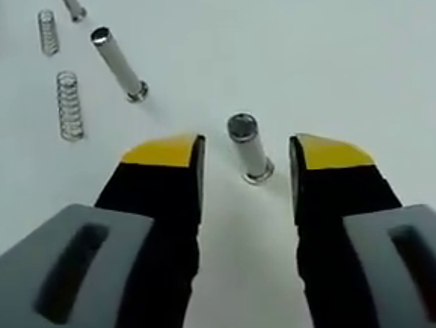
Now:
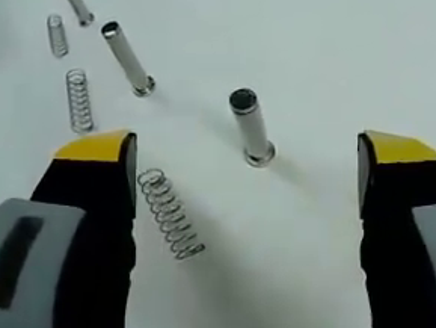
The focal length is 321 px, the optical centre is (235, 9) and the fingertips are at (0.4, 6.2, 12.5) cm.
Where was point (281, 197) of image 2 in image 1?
[276, 213]
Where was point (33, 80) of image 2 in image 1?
[24, 79]
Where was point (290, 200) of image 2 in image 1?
[285, 216]
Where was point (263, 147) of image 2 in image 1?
[261, 166]
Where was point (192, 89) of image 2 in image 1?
[185, 97]
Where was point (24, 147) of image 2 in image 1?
[15, 150]
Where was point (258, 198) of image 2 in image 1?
[254, 214]
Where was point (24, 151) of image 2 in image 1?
[15, 155]
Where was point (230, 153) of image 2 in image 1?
[227, 170]
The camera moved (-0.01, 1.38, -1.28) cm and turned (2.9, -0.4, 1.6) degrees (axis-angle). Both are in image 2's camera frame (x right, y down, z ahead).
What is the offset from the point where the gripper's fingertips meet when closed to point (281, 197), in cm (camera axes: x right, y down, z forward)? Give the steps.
In image 1: (276, 213)
Lens distortion: too large to triangulate
Depth by eye ~ 14.5 cm
Right of the camera ~ 2.4 cm
Down from the camera ~ 9.8 cm
From the fingertips = (right, down, depth) - fingertips = (2.4, 9.8, 14.5) - (0.4, 6.2, 12.5) = (2.0, 3.6, 2.0) cm
Is that point where the fingertips would close? no
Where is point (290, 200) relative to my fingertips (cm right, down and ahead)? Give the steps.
In image 1: (285, 216)
Lens distortion: too large to triangulate
Depth by eye ~ 14.2 cm
Right of the camera ~ 2.8 cm
Down from the camera ~ 9.8 cm
From the fingertips = (right, down, depth) - fingertips = (2.8, 9.8, 14.2) - (0.4, 6.2, 12.5) = (2.4, 3.6, 1.7) cm
Is that point where the fingertips would close? no
